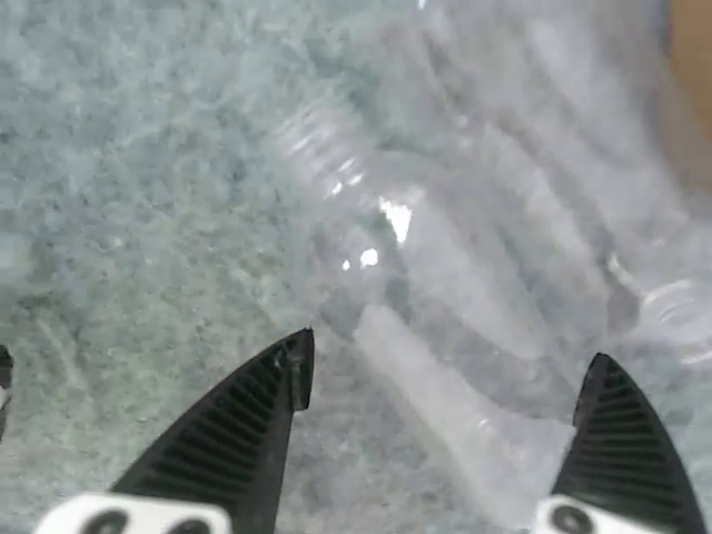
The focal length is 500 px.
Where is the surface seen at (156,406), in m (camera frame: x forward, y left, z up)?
(0.150, 0.062, -0.041)

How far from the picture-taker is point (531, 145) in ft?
0.407

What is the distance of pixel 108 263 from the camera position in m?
0.130

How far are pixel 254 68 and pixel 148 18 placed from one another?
24 millimetres

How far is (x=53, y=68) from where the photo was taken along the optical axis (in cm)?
11.1

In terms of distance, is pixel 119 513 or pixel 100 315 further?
pixel 100 315

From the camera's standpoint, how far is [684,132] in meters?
0.125

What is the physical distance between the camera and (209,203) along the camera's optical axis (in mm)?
125

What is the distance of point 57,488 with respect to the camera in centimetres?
16.2

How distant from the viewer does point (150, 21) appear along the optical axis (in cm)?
10.8

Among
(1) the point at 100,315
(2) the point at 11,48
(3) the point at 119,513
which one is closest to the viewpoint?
(3) the point at 119,513

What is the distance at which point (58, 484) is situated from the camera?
161mm

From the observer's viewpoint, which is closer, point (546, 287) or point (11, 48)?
point (11, 48)

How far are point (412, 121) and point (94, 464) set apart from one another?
142 mm

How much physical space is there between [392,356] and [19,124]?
4.34 inches

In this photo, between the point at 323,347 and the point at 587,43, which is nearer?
the point at 587,43

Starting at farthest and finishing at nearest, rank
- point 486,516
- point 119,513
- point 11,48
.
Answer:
point 486,516 > point 11,48 > point 119,513

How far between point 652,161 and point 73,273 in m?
0.151

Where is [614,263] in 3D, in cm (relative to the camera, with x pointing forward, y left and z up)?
(13.8, -6.8, 0.1)

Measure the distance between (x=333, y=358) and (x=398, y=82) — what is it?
0.078m

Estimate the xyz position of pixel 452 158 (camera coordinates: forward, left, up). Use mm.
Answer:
(125, -21, 27)

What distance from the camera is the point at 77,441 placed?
0.154 meters

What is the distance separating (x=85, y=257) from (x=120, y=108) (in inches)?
1.58
